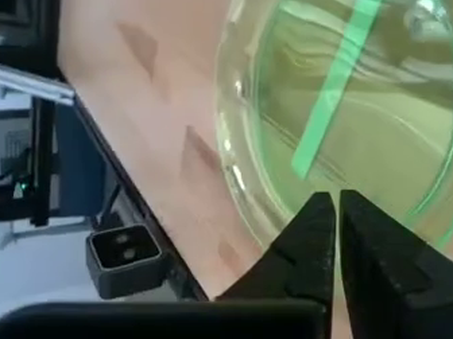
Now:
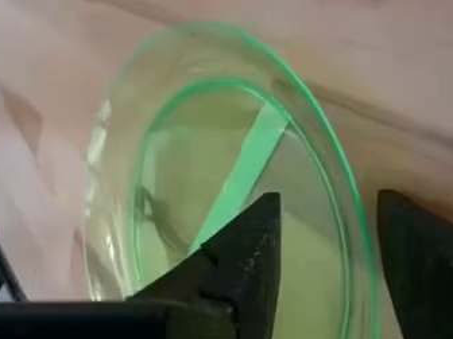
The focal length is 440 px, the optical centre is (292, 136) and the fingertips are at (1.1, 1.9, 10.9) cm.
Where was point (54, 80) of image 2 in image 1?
[170, 9]
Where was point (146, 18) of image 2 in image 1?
out of view
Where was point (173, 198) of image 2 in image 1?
[284, 89]
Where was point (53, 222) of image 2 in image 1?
[169, 130]
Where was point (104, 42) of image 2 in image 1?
out of view
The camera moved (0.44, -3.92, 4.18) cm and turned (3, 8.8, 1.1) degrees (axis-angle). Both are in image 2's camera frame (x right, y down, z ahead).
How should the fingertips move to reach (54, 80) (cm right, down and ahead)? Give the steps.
Same point in image 1: (170, 9)
Lens distortion: small
Without the rotation = (170, 9) rotated by (-3, -8.8, -1.1) degrees = (93, 30)
Disparity in y = 30 − 80 = -50 px
Pixels from centre = 30 − 136 = -106 px
Depth = (focal length × move down − pixels from centre × move ahead) / disparity = (440 × (-3.92) − (-106) × 4.18) / (-50) = (-1724.8 − (-443.08)) / (-50) = -1281.72 / (-50) = 25.6 cm
Right of the camera ≈ -14.0 cm
Down from the camera ≈ -3.3 cm
Offset = (right, down, depth) − fingertips = (-14.0, -3.3, 25.6) − (1.1, 1.9, 10.9) = (-15.1, -5.2, 14.7) cm
Would the fingertips close on that exact spot? no
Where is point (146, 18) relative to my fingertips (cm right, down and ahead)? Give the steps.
Same point in image 1: out of view, so can't triangulate
Estimated depth ≈ 19.1 cm
Right of the camera = (x − centre x) × depth / focal length = (146 − 292) × 19.1 / 440 = -6.3 cm
Down from the camera = (y − centre y) × depth / focal length = (18 − 136) × 19.1 / 440 = -5.1 cm
Offset = (right, down, depth) − fingertips = (-6.3, -5.1, 19.1) − (1.1, 1.9, 10.9) = (-7.4, -7.0, 8.2) cm
Would the fingertips close on that exact spot? no
